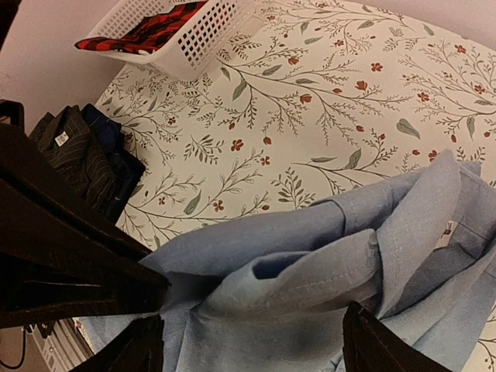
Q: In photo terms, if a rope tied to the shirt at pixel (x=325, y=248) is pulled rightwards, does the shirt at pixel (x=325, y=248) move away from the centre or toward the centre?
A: away from the centre
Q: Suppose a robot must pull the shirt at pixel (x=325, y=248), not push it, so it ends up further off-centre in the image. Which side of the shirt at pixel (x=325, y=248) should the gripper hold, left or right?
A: right
